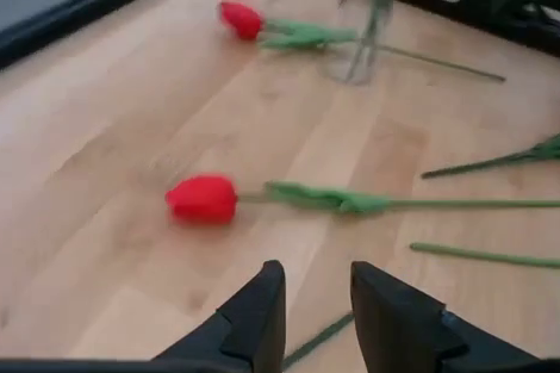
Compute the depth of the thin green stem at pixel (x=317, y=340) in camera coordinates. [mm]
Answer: About 227 mm
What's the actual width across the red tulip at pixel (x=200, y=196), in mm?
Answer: About 32 mm
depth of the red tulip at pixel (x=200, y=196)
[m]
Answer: About 0.244 m
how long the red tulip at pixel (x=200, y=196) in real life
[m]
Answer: About 0.045 m
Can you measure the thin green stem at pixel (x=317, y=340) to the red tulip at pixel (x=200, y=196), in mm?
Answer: About 113 mm
